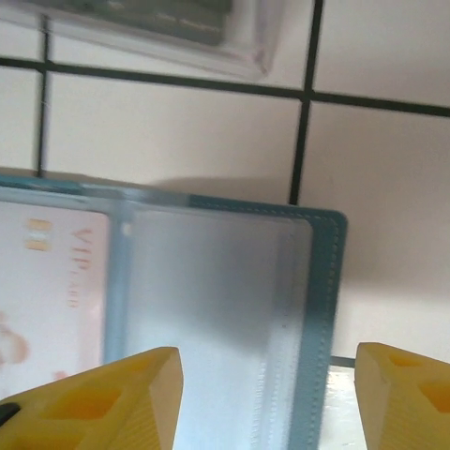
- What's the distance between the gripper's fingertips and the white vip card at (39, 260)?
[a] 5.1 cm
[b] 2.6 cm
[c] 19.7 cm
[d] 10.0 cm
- d
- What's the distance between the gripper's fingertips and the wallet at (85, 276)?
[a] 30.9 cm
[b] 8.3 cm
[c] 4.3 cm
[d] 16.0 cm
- b
